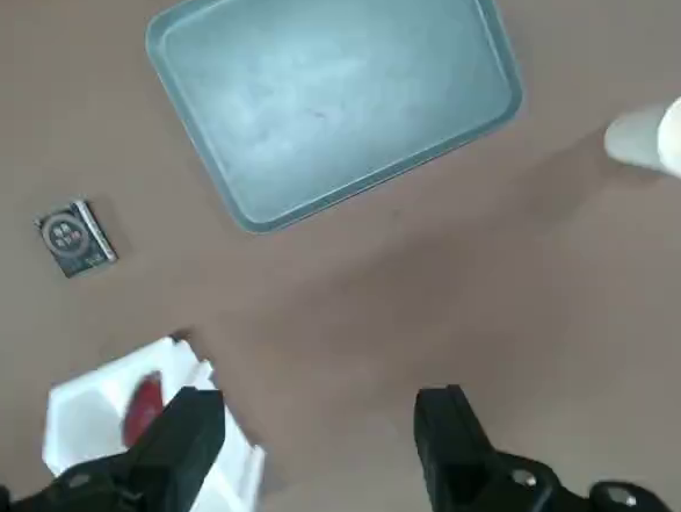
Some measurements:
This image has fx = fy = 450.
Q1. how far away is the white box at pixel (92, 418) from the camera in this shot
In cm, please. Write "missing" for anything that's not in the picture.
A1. ~53.4 cm

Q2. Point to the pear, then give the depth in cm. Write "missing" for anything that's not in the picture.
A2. missing

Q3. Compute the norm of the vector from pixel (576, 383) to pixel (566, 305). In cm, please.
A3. ~11.0 cm

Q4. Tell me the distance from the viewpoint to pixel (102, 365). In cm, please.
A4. ~56.1 cm

